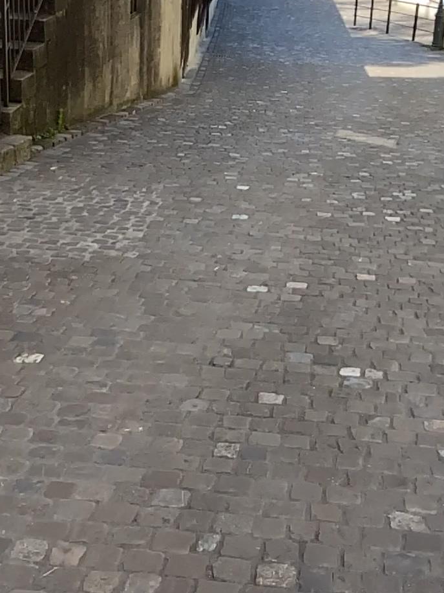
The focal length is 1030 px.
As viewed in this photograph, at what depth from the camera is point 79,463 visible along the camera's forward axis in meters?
3.04

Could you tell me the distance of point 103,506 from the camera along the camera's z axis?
9.23ft

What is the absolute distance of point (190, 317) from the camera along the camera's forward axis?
4.25 m

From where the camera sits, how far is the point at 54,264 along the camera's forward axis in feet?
16.1

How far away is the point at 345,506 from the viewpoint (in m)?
2.83

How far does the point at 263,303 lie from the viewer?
445 centimetres

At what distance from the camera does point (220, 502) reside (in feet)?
9.34

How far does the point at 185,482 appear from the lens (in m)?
2.94

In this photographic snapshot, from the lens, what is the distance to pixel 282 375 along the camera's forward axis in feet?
12.1
